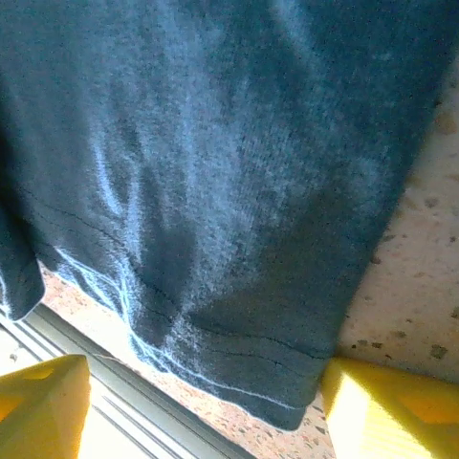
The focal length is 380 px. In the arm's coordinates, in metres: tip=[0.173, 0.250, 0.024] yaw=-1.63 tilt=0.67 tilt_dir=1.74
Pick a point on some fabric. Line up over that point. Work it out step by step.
Fabric: at (200, 158)
Where the gripper would land: (226, 349)
Error right in the picture ≈ -0.011 m
Error up in the picture ≈ 0.049 m
Picture right, in the arm's axes = (cos(yaw), sin(yaw)) = (cos(-1.63), sin(-1.63)) = (-0.059, -0.998)
Picture up, in the arm's axes = (-sin(yaw), cos(yaw)) = (0.998, -0.059)
Move = error right * picture right + error up * picture up = -0.011 * (-0.059, -0.998) + 0.049 * (0.998, -0.059) = (0.050, 0.008) m
Target = tip + move = (0.173, 0.250) + (0.050, 0.008) = (0.223, 0.258) m
Length of the move = sqrt(0.050^2 + 0.008^2) = 0.051 m
Lined up before moving (within 0.02 m)? 0.051 >= 0.02, so no
